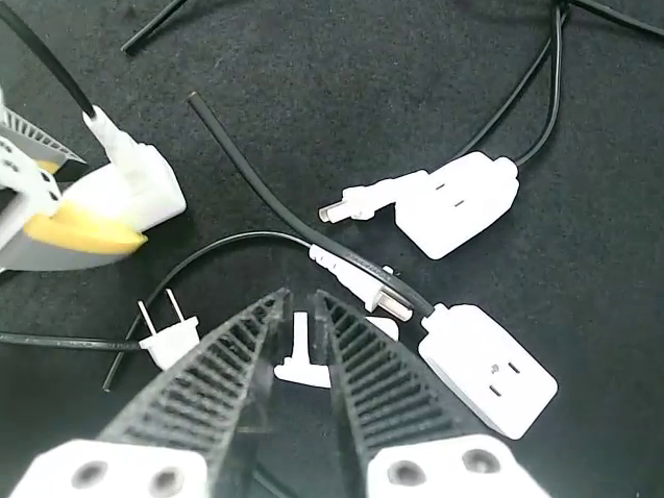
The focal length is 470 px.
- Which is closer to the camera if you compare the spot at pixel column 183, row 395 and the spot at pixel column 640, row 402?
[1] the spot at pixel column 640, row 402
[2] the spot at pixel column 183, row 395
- [2]
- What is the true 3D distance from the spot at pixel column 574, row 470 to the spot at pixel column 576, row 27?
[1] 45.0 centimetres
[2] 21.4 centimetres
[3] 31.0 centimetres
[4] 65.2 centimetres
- [2]
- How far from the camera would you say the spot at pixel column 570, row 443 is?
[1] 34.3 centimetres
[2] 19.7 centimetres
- [2]
